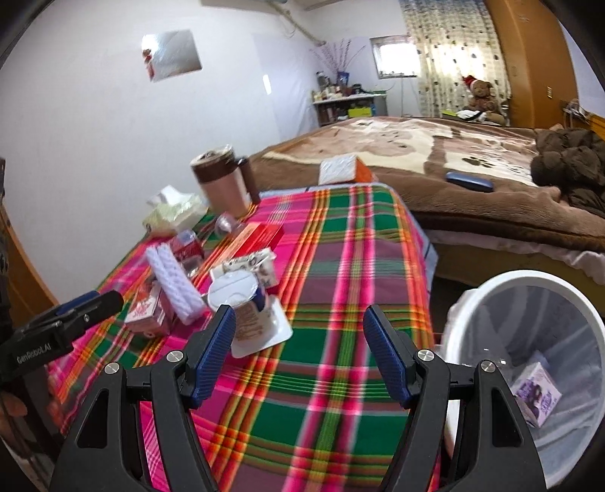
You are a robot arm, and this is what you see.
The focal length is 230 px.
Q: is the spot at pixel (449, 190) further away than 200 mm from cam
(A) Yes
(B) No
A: A
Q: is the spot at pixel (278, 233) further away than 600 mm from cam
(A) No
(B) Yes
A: A
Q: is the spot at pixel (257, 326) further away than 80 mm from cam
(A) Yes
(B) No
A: A
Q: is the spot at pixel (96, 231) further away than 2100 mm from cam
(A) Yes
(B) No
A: B
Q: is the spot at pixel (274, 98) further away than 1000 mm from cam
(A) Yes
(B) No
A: A
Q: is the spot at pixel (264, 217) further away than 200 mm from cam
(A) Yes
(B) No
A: A
